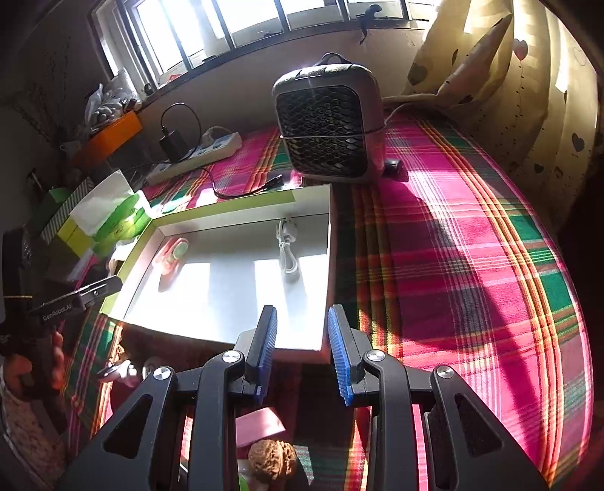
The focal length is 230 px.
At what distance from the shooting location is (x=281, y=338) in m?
0.159

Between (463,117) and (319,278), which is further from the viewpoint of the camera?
(463,117)

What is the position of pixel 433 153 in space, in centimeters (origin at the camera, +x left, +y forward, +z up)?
(-18.7, 26.5, 14.0)

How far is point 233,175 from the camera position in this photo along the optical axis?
35.0 centimetres

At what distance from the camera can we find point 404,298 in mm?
154

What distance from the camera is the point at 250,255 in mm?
221

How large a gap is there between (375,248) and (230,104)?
0.538 meters

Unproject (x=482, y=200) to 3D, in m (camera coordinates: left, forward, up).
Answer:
(-0.197, 0.189, 0.057)

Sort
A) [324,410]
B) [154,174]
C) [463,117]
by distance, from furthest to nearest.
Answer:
[154,174] → [463,117] → [324,410]

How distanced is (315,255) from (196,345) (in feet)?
0.396

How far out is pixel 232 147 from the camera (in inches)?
16.43

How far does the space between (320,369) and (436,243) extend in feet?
0.459

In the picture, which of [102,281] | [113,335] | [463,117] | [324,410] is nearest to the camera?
[324,410]

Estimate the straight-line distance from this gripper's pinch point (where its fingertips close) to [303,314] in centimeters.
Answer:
3.9

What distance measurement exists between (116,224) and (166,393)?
1.276ft

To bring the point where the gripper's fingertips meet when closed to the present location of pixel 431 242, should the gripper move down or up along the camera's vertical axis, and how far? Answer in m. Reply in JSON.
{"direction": "up", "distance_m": 0.046}

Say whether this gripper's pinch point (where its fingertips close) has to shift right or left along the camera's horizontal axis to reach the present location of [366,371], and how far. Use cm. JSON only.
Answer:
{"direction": "right", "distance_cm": 2.4}

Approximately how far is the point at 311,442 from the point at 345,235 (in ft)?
0.555

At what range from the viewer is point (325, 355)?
0.414 ft

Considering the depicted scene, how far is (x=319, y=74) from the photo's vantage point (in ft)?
0.550

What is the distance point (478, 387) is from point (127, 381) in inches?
10.74

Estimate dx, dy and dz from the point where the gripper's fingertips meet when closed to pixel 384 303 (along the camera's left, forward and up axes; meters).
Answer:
(-0.059, 0.028, 0.000)

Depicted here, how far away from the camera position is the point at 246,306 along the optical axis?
0.185 meters

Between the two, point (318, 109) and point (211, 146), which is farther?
point (211, 146)

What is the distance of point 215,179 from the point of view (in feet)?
1.190

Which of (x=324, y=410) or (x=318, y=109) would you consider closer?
(x=324, y=410)

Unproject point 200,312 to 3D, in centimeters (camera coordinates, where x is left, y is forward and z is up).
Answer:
(9.1, 19.3, -5.3)
